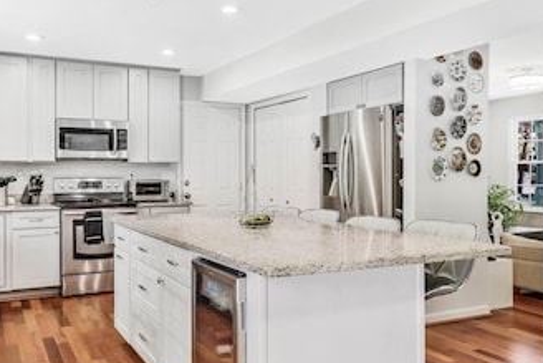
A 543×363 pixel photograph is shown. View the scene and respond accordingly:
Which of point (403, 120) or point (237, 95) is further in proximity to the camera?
point (237, 95)

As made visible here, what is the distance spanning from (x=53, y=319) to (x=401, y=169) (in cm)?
310

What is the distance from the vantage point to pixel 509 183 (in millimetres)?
7631

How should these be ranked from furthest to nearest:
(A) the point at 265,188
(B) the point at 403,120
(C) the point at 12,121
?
(A) the point at 265,188, (C) the point at 12,121, (B) the point at 403,120

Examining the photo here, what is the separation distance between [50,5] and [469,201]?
11.9 feet

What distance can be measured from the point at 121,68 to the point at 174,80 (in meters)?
0.61

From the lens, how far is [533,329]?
163 inches

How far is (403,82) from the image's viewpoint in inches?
162

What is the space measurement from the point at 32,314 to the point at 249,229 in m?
2.54

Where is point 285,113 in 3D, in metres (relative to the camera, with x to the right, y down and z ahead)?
(0.14, -0.75, 5.64)

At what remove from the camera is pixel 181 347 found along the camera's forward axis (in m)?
2.51

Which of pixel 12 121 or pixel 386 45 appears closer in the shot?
pixel 386 45

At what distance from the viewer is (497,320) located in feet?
14.3

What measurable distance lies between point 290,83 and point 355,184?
3.83 feet

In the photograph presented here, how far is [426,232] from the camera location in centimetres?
300

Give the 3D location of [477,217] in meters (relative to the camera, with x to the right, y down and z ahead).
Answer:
(1.74, 0.31, 4.50)

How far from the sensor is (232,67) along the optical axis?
17.5 ft

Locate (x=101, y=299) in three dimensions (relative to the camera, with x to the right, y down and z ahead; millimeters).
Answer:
(-1640, 1129, 4810)

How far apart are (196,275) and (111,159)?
3658 millimetres

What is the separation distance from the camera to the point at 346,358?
1.96 metres

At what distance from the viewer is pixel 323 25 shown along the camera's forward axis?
3900 mm

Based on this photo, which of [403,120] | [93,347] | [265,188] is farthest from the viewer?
[265,188]

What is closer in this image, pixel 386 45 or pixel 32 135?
pixel 386 45
